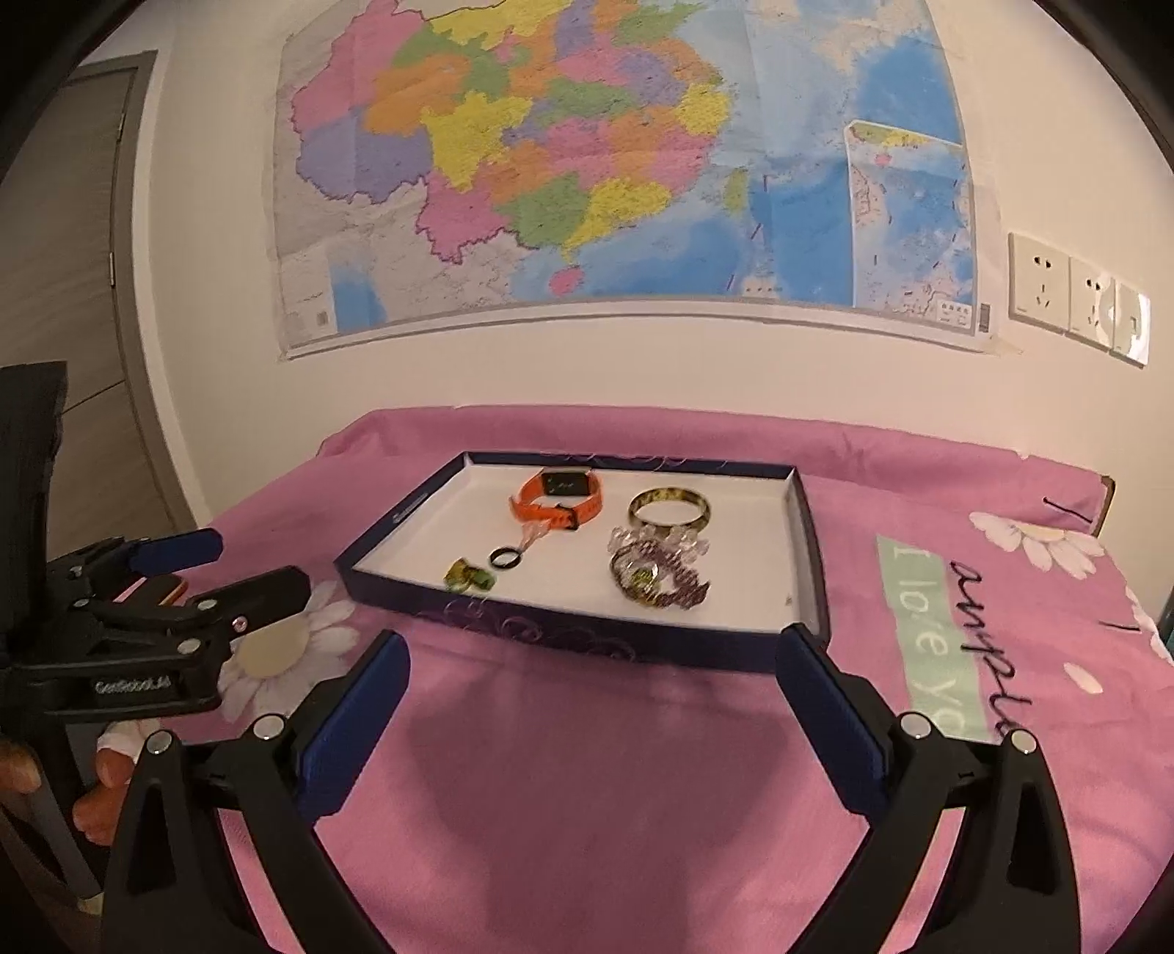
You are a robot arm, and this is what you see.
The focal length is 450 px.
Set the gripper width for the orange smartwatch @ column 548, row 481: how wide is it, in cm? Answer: 7.4
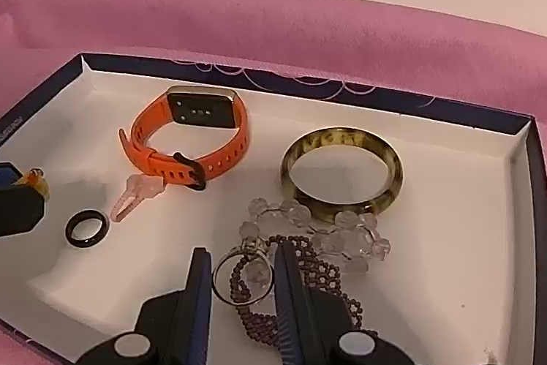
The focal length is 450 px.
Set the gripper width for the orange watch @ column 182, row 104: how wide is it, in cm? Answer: 6.8
